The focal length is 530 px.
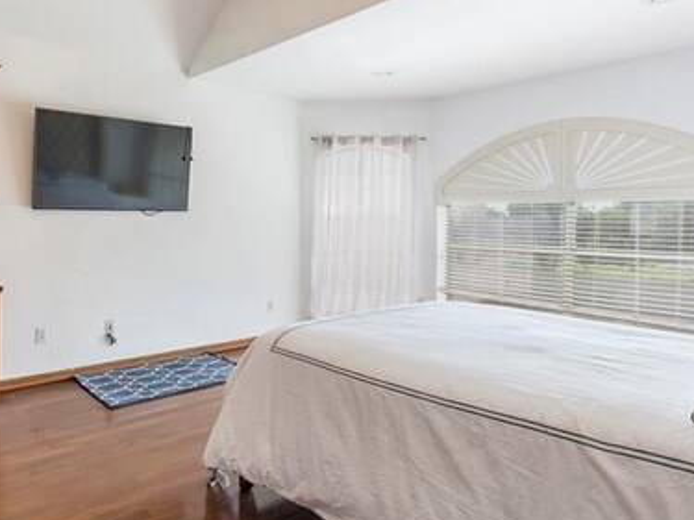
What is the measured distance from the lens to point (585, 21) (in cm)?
319

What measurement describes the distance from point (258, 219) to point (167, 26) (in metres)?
1.95

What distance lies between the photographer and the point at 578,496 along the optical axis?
1449mm

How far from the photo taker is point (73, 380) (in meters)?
3.85

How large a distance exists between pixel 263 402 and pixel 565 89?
140 inches

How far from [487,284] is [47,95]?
4028 mm

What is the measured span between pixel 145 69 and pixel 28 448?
2985mm

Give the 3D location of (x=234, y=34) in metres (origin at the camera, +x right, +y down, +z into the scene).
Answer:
(-0.88, -1.74, 3.89)

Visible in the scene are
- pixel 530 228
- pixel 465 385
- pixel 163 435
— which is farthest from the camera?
pixel 530 228

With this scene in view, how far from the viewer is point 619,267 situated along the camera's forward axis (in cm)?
423

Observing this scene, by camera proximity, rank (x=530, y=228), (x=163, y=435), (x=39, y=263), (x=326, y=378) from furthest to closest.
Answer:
1. (x=530, y=228)
2. (x=39, y=263)
3. (x=163, y=435)
4. (x=326, y=378)

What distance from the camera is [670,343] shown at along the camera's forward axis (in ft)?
7.59

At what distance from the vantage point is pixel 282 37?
346 centimetres

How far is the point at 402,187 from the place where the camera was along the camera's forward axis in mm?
5237

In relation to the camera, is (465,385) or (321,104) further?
(321,104)

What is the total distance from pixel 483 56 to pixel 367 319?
2.32m

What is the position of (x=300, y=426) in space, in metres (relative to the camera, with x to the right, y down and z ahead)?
(-0.19, 0.65, 2.11)

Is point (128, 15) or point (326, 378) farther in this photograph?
point (128, 15)

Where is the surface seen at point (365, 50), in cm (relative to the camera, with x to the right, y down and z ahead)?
(11, -147, 365)

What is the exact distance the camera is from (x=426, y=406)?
1.77m

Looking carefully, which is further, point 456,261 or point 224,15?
point 456,261

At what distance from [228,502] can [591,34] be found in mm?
3399

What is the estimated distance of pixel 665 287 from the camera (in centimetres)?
404
